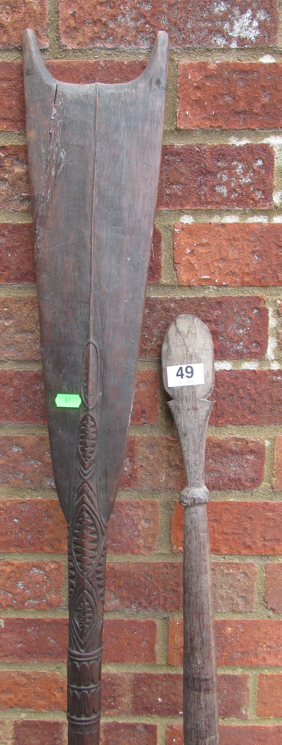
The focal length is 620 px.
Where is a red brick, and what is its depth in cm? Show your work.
Location: (169, 586)
Edges: (107, 586), (254, 586)
Size in the image = 254 - 107 = 147 px
Actual size ≈ 18.2 cm
Depth = focal length · actual size / size in the image = 620 · 18.2 / 147 = 76.8 cm
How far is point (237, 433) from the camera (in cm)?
75.7
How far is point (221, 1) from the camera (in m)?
0.705
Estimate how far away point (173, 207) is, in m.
0.730
